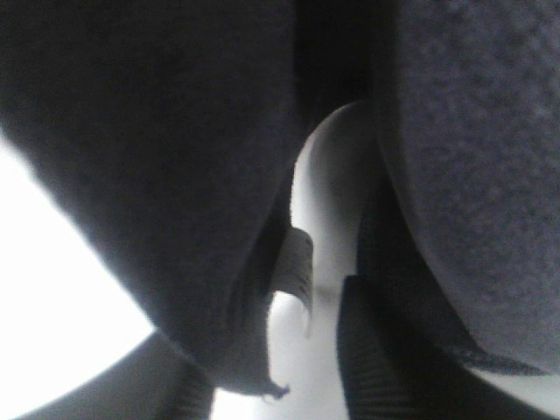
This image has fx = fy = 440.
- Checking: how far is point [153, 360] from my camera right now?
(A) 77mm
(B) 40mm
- A
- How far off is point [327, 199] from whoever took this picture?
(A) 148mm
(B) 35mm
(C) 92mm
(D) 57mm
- A
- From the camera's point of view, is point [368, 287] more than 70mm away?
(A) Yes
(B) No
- A
